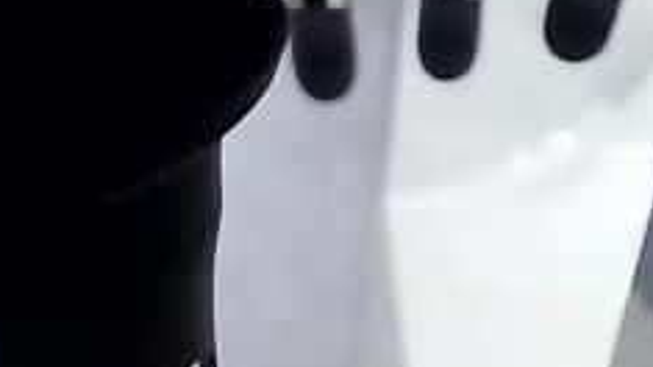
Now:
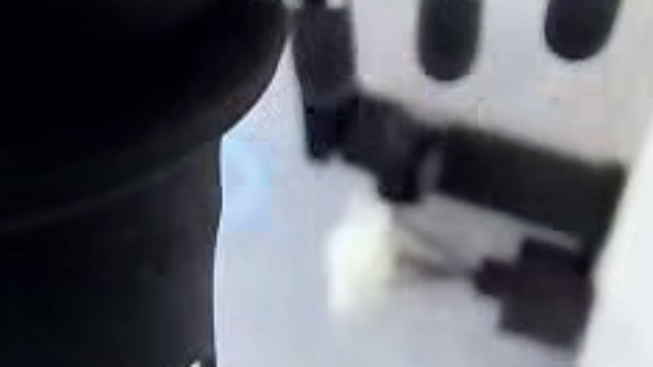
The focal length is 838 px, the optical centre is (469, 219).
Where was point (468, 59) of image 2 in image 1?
on the gripper
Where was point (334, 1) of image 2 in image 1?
on the gripper
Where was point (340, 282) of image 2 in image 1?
out of view
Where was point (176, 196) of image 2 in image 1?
on the gripper
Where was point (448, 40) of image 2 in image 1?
on the gripper
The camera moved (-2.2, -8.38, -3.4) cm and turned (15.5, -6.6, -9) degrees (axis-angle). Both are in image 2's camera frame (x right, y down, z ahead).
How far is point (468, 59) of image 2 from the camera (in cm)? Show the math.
Same point in image 1: it moves with the camera, so can't triangulate
Depth: about 17.8 cm
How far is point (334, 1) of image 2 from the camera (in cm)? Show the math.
Same point in image 1: it moves with the camera, so can't triangulate
Depth: about 15.9 cm
